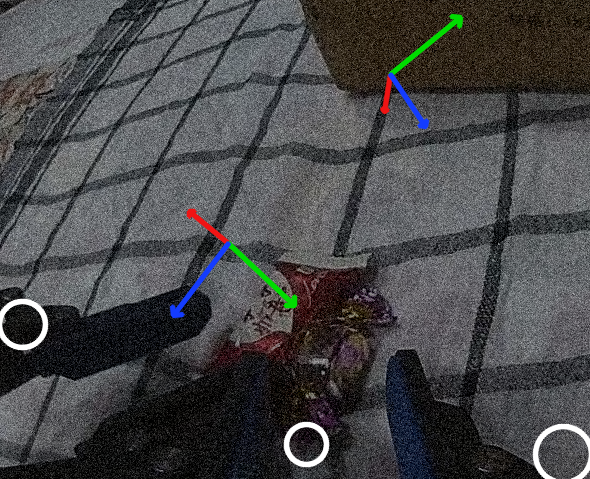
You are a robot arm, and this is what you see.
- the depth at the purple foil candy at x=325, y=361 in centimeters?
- About 14.0cm
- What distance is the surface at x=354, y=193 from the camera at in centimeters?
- About 19.6cm
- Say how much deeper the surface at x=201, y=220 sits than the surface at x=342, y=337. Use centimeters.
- About 7.6cm
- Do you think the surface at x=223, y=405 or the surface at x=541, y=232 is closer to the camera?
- The surface at x=223, y=405
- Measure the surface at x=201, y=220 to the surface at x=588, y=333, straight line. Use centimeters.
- About 16.3cm
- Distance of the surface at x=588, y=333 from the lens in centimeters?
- About 13.0cm
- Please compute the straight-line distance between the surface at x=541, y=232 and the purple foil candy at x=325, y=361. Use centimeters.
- About 8.4cm
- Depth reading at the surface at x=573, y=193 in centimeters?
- About 15.6cm
